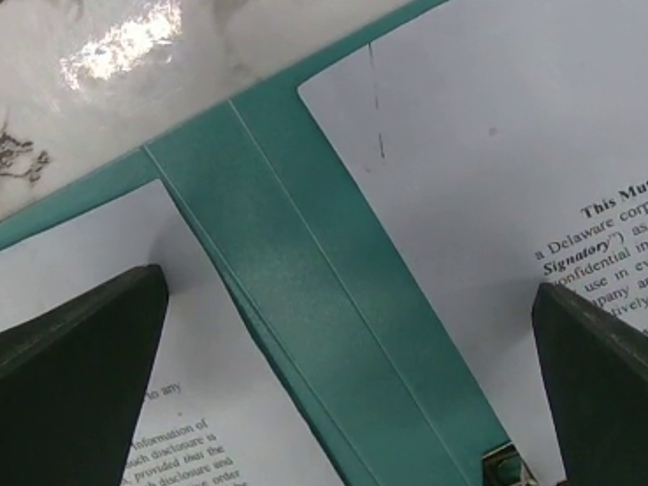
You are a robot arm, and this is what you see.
nearer to lens (the spot at column 346, row 421 / the spot at column 53, row 11) ... spot at column 53, row 11
distant one of the spot at column 262, row 451, the spot at column 557, row 320 ... spot at column 262, row 451
the spot at column 141, row 171 z distance from camera (centimetres) ... 14.5
the spot at column 215, row 58 z-depth (centimetres) ... 13.3
the spot at column 23, row 478 depth (centimetres) ... 9.9
est. distance the spot at column 262, row 451 to the spot at column 346, row 421 (centimetres) ... 2.4
